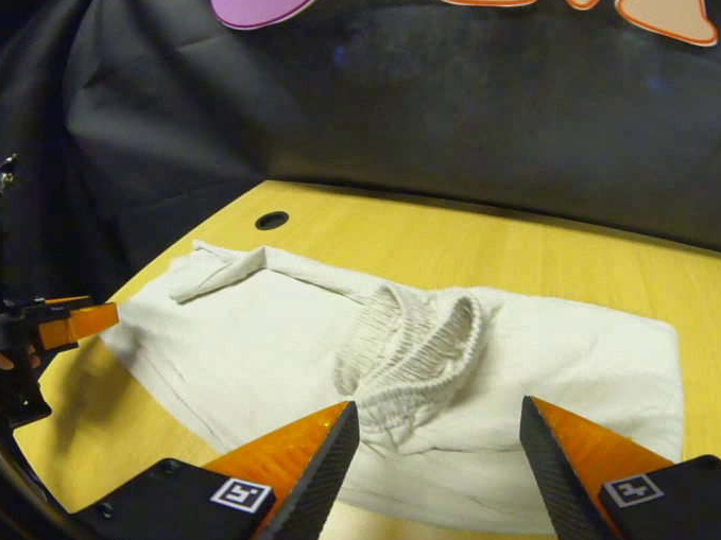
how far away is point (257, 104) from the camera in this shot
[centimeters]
50.5
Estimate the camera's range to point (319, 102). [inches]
18.1
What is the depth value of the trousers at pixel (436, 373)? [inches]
8.3
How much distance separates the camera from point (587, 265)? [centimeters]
36.0
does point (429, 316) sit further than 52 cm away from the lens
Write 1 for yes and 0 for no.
0
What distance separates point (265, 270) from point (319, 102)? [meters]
0.290
